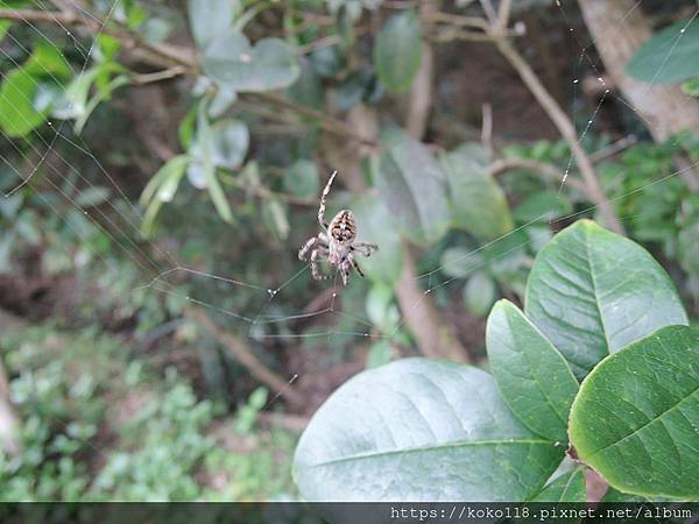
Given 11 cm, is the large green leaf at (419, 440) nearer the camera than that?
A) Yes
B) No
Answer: B
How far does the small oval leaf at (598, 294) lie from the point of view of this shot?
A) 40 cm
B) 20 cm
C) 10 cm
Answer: B
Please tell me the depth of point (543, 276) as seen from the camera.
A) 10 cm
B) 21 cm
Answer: B
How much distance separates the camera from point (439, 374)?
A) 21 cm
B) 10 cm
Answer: A
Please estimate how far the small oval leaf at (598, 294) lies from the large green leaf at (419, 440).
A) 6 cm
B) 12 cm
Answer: A
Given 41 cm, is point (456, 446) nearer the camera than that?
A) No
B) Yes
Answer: B
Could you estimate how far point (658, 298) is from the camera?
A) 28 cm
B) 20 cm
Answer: B
